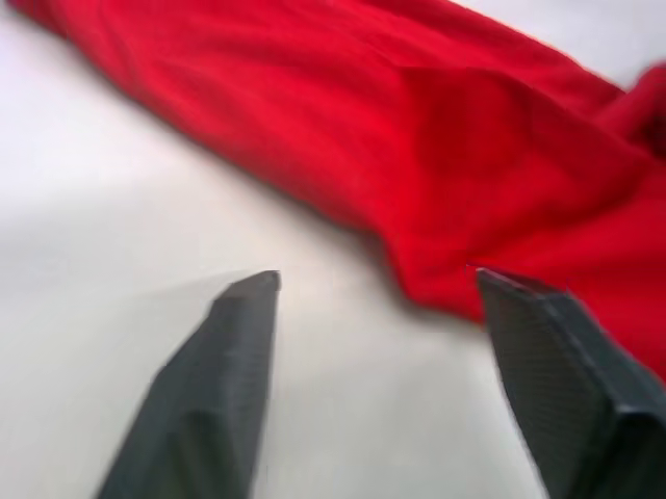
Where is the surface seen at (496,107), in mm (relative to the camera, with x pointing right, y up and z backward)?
(55, 47, -136)

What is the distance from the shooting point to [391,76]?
141 millimetres

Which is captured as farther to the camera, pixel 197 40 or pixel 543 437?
pixel 197 40

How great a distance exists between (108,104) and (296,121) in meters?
0.08

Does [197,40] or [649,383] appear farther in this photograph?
[197,40]

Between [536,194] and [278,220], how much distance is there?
0.08 m

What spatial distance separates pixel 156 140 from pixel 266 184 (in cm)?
4.3

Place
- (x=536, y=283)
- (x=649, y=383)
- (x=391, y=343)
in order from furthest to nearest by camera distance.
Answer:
(x=391, y=343) > (x=536, y=283) > (x=649, y=383)

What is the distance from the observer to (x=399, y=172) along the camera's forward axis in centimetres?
12.3

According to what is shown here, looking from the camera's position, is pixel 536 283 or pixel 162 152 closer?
pixel 536 283

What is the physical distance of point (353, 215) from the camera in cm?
11.0

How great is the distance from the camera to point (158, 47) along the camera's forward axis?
0.458 ft

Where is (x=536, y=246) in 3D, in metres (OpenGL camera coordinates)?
(0.059, 0.000, -0.118)

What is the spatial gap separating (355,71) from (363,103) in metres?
0.01

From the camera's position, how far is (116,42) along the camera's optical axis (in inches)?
5.57

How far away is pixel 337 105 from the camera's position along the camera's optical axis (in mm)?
132

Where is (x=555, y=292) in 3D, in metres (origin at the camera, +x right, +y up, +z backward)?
(0.040, -0.008, -0.073)

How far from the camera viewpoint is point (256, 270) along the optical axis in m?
0.12

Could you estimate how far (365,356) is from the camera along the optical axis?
104mm

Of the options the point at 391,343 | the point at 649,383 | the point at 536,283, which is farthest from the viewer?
the point at 391,343

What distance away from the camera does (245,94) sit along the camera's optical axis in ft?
0.43

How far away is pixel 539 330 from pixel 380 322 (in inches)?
1.97

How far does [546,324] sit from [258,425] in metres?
0.05
